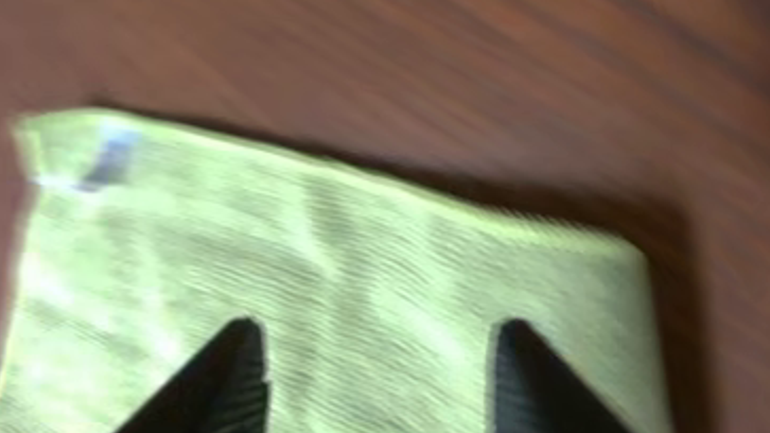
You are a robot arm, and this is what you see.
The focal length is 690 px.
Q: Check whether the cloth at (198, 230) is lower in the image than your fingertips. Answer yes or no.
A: No
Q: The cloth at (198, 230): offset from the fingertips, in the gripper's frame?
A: Left: 0.061 m, down: 0.061 m, forward: 0.129 m
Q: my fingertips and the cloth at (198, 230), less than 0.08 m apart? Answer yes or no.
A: No
